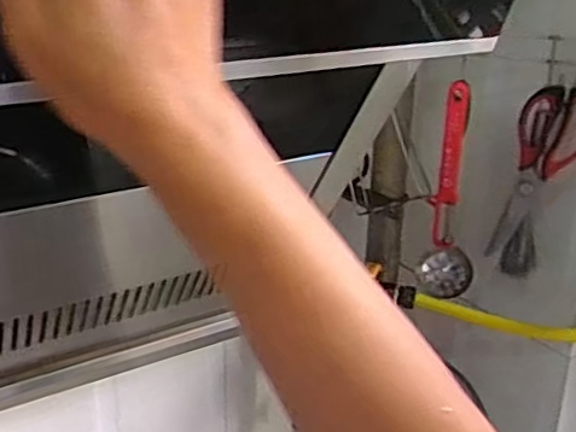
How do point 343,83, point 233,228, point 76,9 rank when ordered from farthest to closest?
point 343,83, point 233,228, point 76,9

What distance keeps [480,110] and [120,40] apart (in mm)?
675

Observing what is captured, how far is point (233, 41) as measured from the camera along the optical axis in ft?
5.86

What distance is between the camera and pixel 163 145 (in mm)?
294

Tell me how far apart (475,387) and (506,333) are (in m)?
0.14

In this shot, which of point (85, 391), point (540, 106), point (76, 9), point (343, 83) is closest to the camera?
point (76, 9)

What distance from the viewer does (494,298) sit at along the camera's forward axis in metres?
0.89

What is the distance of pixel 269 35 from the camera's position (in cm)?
169.8

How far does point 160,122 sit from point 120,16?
0.141ft

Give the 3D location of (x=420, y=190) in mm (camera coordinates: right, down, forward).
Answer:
(153, -30, 837)

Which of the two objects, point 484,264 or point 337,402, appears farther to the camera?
point 484,264

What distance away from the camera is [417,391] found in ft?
1.07

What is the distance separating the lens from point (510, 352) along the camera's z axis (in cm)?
90.8

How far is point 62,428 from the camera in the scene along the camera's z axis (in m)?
0.85

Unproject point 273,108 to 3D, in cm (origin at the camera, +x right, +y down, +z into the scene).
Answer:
(-2.3, -16.8, 113.3)

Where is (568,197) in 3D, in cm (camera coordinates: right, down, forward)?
(30.3, -2.0, 78.7)

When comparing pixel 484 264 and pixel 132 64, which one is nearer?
pixel 132 64

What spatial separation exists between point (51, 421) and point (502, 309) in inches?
21.72

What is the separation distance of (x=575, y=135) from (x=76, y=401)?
2.058ft

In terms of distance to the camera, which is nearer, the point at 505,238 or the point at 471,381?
the point at 505,238

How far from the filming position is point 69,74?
0.921ft

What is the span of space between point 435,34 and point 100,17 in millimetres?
1147

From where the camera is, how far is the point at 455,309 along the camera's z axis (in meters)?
0.85
